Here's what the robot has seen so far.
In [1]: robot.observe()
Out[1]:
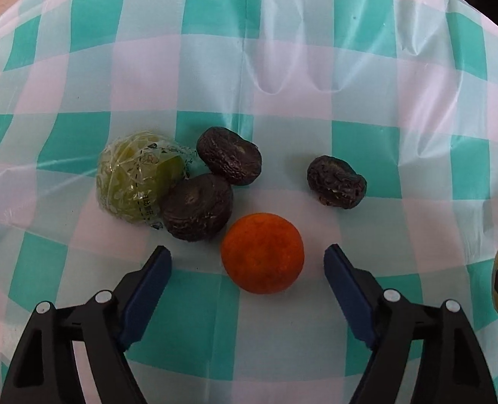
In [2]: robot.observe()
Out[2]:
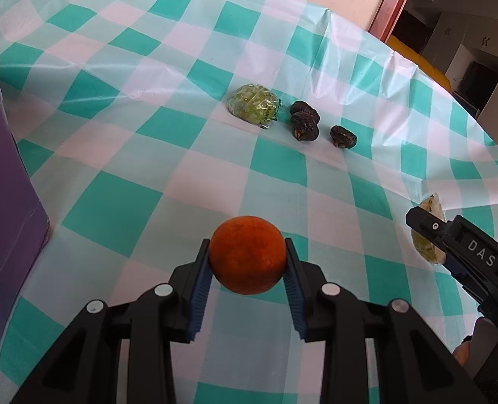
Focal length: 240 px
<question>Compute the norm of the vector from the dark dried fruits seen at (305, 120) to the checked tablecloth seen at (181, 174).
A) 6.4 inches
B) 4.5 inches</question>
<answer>A</answer>
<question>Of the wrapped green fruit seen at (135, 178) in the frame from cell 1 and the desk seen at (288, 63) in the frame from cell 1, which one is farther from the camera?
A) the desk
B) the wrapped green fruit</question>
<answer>A</answer>
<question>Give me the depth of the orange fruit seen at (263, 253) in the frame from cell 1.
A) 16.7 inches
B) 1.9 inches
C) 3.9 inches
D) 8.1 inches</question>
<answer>C</answer>
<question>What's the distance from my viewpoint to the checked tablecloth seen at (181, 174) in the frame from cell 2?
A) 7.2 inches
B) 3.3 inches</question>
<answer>A</answer>
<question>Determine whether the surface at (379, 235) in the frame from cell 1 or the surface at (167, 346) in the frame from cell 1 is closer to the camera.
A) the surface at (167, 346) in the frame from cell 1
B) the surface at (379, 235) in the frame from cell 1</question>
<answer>A</answer>
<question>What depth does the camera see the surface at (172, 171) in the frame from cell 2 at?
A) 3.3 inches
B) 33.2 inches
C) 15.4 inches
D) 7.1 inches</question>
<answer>D</answer>
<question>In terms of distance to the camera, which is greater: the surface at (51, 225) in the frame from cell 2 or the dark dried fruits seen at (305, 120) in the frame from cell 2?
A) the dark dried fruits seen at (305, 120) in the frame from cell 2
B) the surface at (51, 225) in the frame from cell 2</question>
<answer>A</answer>
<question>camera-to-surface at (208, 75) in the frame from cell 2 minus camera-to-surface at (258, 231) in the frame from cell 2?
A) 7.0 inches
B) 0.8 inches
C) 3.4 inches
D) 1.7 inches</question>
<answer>A</answer>
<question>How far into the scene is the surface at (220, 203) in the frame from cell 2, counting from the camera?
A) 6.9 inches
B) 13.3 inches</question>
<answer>A</answer>
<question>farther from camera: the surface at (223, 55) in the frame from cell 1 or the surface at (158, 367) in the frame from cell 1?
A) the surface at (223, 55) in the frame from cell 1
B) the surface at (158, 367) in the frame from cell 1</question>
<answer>A</answer>
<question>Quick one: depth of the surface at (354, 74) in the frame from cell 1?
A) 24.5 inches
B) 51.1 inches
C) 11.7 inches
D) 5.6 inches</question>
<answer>D</answer>
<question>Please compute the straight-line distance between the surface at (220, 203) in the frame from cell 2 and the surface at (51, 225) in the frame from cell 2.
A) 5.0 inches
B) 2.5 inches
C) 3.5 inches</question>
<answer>A</answer>
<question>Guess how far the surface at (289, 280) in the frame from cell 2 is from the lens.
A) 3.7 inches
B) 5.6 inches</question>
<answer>A</answer>
